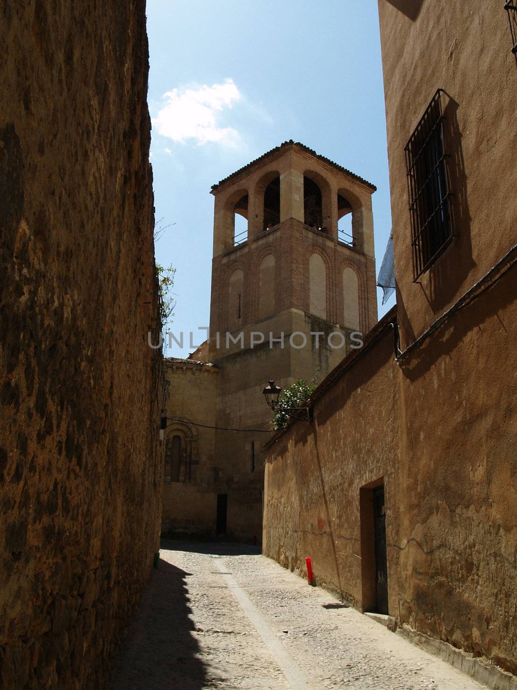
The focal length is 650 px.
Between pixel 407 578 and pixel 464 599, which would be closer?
pixel 464 599

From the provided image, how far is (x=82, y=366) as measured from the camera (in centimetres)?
297

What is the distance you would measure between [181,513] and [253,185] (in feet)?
47.6

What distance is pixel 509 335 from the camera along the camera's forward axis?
13.9 feet

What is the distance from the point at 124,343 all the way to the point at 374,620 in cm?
396

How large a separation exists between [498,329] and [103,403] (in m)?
2.62

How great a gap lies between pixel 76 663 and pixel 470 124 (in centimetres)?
466

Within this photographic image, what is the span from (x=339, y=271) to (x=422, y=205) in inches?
867

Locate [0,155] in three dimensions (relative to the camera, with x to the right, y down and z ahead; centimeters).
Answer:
(-70, -51, 176)

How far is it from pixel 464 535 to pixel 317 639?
2006mm

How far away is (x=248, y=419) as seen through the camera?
82.0 ft

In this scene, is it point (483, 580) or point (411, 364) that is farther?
point (411, 364)

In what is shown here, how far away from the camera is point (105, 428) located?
3.79m

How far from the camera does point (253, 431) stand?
2458 cm

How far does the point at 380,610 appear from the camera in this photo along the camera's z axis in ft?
23.0

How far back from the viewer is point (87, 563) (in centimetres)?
325

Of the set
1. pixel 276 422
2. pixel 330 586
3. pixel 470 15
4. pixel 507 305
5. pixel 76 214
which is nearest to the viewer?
pixel 76 214

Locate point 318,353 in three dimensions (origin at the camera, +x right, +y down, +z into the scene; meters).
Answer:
(2.34, 0.33, 25.52)

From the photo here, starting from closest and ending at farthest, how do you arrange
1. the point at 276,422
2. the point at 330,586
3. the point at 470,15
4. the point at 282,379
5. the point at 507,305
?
1. the point at 507,305
2. the point at 470,15
3. the point at 330,586
4. the point at 276,422
5. the point at 282,379

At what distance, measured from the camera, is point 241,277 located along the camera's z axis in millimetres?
28293

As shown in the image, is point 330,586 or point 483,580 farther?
point 330,586

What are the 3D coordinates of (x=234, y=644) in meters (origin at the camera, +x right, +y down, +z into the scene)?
(-0.20, 2.51, 5.51)

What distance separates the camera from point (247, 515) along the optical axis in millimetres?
23865
